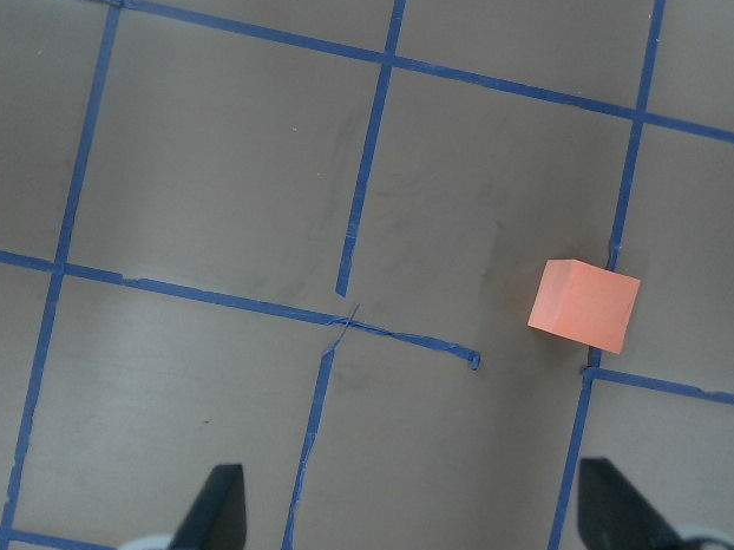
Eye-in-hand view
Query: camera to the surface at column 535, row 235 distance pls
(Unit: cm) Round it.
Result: 49 cm
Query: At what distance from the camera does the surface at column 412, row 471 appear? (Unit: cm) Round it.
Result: 49 cm
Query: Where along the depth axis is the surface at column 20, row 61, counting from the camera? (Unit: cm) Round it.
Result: 47 cm
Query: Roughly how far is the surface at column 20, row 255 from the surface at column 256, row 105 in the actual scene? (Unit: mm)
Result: 242 mm
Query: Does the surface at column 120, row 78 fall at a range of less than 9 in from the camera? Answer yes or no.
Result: No
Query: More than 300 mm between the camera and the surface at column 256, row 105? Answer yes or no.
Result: Yes
